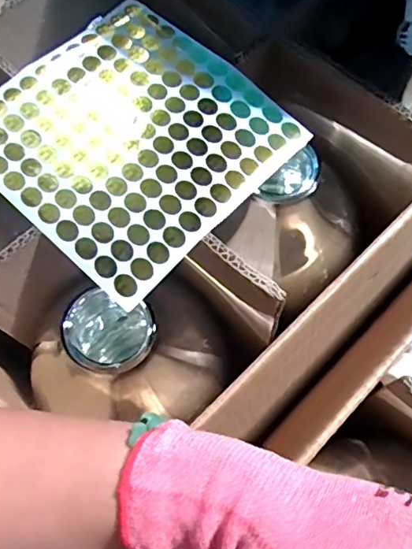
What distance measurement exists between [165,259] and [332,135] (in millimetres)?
170

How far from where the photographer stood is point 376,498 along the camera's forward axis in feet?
0.626

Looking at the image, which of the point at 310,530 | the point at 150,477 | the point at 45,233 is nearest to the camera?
the point at 310,530

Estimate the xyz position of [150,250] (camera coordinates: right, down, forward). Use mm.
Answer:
(-32, -13, 317)

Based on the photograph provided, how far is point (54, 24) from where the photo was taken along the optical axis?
41.6 centimetres

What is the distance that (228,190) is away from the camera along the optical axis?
0.330m

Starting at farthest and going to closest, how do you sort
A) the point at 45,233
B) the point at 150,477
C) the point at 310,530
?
the point at 45,233 → the point at 150,477 → the point at 310,530

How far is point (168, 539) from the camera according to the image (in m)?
0.212

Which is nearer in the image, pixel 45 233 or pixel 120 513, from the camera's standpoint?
pixel 120 513

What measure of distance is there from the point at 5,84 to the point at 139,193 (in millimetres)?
121

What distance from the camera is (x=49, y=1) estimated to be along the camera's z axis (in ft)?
1.324

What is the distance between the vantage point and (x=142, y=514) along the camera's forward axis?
20.8 cm

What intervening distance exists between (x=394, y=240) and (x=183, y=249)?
0.122 meters

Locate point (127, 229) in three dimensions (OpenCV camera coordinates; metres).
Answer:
(-0.045, -0.026, 0.321)

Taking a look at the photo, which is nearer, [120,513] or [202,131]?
[120,513]

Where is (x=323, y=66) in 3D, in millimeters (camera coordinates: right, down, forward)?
(77, -137, 363)

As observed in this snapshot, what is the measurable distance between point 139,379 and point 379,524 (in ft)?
0.541

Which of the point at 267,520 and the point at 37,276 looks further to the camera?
the point at 37,276

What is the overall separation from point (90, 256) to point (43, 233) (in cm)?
3.2

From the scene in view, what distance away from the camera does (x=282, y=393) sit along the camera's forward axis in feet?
1.245

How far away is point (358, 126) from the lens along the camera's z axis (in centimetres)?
36.4

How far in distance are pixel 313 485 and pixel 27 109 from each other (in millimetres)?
285

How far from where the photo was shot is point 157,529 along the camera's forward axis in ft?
0.686
